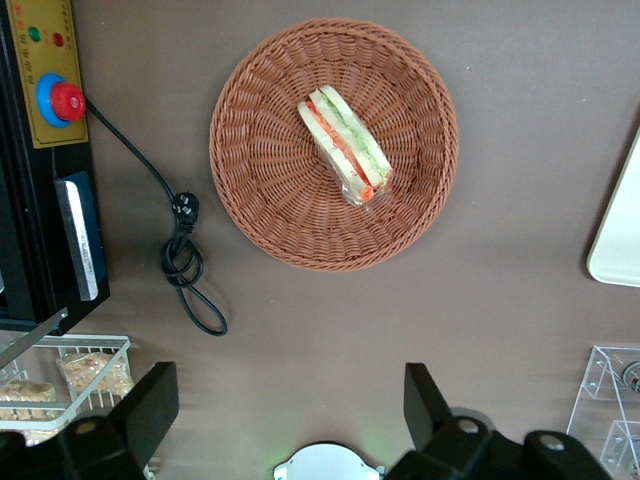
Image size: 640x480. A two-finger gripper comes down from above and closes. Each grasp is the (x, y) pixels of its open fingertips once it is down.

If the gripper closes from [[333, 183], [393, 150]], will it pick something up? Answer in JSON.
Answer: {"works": true}

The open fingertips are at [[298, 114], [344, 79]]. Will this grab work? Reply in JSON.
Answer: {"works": false, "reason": "off_balance"}

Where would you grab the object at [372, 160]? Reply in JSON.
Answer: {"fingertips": [[320, 170], [388, 132]]}

